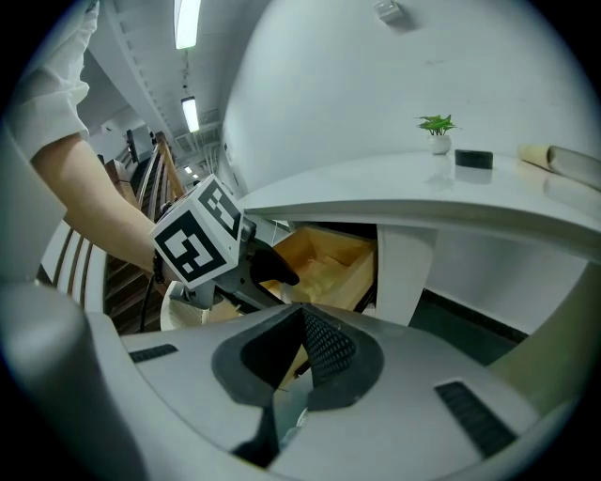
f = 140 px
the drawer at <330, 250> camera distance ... 36.1 centimeters.
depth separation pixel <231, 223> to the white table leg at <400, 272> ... 10.8 centimeters.
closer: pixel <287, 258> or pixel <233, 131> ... Pixel <287, 258>.
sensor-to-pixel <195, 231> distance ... 9.1 centimeters.
